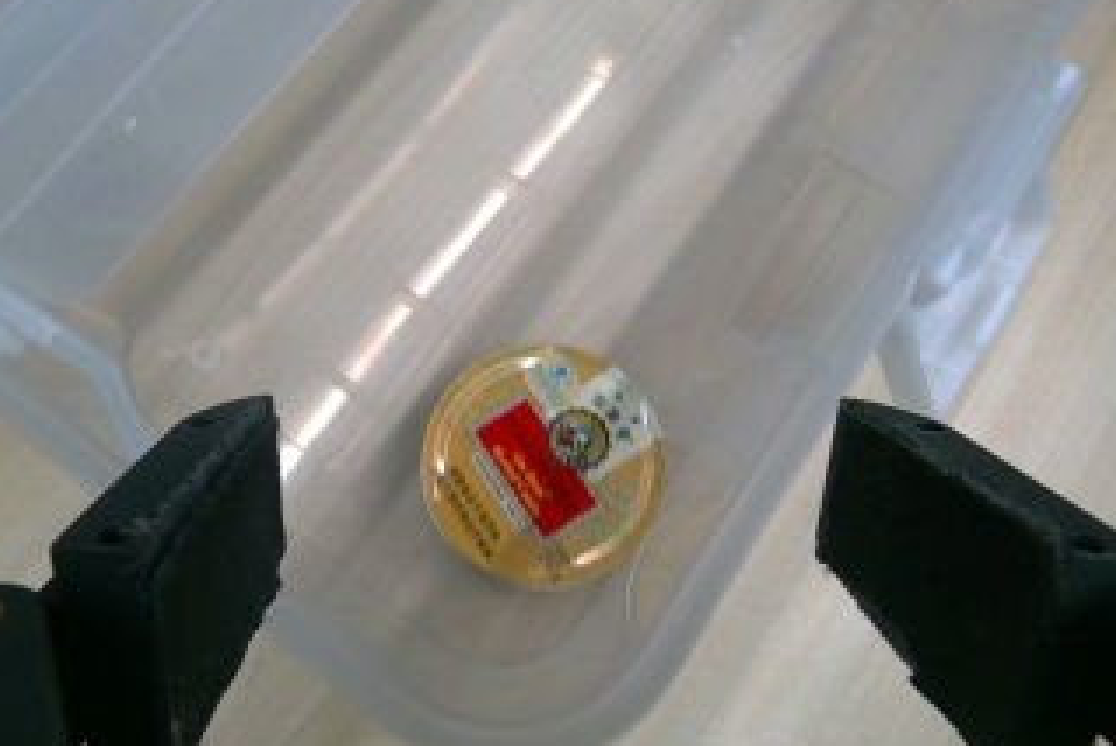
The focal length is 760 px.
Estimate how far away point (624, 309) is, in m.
0.255
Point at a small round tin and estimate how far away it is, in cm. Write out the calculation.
Location: (544, 460)
Opposite edges: (457, 379), (628, 550)
Apparent size = sqrt((628 - 457)^2 + (550 - 379)^2) = 242 px
Actual size ≈ 6.8 cm
Depth = focal length * actual size / apparent size = 760 * 6.8 / 242 = 21.4 cm
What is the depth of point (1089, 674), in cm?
6.7
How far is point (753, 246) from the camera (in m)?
0.261
